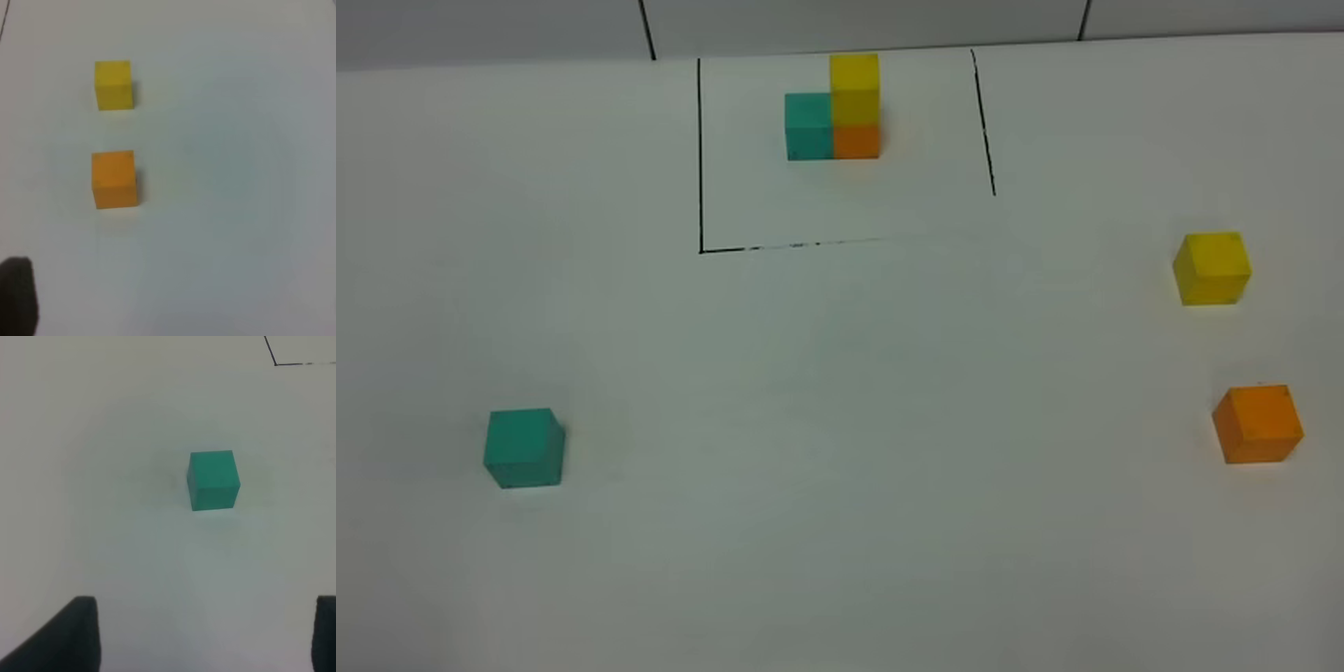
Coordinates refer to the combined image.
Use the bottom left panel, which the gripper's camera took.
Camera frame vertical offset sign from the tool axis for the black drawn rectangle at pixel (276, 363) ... up
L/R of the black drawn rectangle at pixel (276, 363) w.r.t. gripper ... right
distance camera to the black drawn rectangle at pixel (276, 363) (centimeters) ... 48.3
